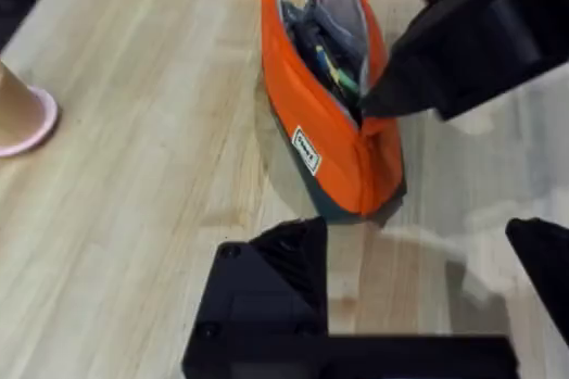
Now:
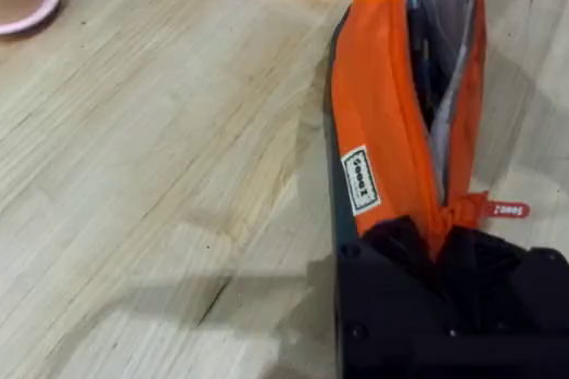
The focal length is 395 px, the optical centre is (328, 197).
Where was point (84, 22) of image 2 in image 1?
[79, 120]
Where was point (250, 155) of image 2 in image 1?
[233, 165]
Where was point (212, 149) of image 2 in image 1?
[204, 171]
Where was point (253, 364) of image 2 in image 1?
hidden
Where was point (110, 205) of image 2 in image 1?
[145, 235]
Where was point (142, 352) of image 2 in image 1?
hidden
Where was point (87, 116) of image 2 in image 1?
[106, 182]
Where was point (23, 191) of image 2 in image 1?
[81, 248]
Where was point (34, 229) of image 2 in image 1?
[98, 270]
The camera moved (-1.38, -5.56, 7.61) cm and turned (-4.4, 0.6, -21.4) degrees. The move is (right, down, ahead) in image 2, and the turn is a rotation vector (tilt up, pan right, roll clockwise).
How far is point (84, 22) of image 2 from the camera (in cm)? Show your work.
Match in image 1: (79, 120)
Lens distortion: small
Without the rotation = (79, 120) rotated by (4.4, -0.6, 21.4) degrees = (119, -2)
Parallax in x = 119 - 84 = 35 px
Pixels from centre = 119 - 328 = -209 px
Depth = (focal length * move right - pixels from centre * move ahead) / parallax = (395 * (-1.38) - (-209) * 7.61) / 35 = (-545.1 - (-1590.49)) / 35 = 1045.39 / 35 = 29.9 cm
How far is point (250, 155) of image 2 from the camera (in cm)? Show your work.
Match in image 1: (233, 165)
Lens distortion: small
Without the rotation = (233, 165) rotated by (4.4, -0.6, 21.4) degrees = (252, 101)
Parallax in y = 101 - 155 = -54 px
Pixels from centre = 101 - 197 = -96 px
Depth = (focal length * move down - pixels from centre * move ahead) / parallax = (395 * (-5.56) - (-96) * 7.61) / (-54) = (-2196.2 - (-730.56)) / (-54) = -1465.64 / (-54) = 27.1 cm
